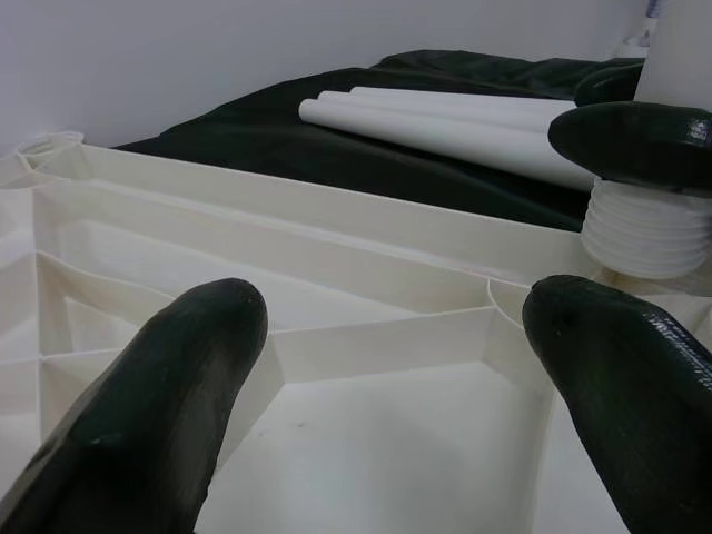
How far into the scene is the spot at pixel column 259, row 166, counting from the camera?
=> Looks like 0.364 m.
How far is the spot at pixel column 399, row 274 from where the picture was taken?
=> Somewhere near 0.239 m.
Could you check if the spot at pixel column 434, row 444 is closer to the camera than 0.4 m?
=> yes
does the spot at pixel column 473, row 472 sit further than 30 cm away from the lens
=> no
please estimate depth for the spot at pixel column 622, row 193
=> Its depth is about 0.187 m.
